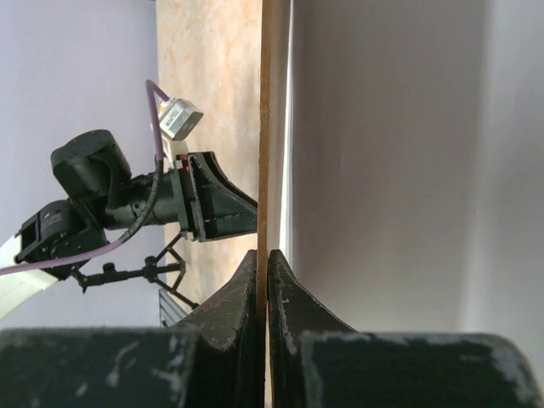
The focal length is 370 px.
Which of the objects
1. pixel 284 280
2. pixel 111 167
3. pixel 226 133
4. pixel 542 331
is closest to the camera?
pixel 284 280

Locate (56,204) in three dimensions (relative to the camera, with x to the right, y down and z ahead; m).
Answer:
(-0.252, 0.001, 0.429)

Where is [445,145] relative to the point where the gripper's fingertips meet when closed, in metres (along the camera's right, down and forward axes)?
(0.117, -0.060, 0.091)

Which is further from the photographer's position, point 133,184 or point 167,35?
point 167,35

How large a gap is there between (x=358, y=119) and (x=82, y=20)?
0.803 m

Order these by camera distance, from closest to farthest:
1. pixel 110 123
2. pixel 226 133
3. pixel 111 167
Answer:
pixel 111 167 < pixel 226 133 < pixel 110 123

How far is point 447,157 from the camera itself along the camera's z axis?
0.240 m

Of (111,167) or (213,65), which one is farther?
(213,65)

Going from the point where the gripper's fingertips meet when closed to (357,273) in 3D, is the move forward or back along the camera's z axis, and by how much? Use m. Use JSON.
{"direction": "forward", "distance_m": 0.115}

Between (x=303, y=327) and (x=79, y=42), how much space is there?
3.046ft

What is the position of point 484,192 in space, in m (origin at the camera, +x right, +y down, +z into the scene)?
(0.134, -0.007, 0.229)

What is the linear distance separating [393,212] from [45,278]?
0.387 meters

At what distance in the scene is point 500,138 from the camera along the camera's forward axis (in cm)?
22.2

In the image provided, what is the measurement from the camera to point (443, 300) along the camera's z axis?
0.248 metres

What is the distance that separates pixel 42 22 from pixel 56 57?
71mm

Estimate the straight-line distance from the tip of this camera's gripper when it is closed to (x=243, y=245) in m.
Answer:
0.393

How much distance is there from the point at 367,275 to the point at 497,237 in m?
0.087

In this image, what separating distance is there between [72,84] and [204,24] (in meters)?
0.384

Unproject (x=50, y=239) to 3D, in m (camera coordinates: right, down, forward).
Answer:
(-0.241, 0.038, 0.399)

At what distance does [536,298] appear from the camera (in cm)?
21.3

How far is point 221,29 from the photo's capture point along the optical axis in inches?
21.77

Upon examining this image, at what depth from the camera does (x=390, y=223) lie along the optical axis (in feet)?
0.845

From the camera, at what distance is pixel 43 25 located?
0.769 metres

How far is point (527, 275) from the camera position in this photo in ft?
0.709

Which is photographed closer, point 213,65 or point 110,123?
point 213,65

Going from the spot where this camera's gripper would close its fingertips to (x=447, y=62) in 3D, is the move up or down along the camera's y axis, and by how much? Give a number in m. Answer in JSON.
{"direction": "up", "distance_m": 0.113}

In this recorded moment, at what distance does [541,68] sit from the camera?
8.06 inches
